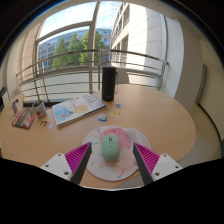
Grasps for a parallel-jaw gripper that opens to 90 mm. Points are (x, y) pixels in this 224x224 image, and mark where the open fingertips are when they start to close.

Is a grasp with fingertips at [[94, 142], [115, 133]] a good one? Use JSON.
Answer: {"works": false, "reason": "slips"}

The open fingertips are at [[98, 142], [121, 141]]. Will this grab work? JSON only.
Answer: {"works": true}

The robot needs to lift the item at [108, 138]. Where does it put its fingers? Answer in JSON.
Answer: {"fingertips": [[98, 146], [122, 148]]}

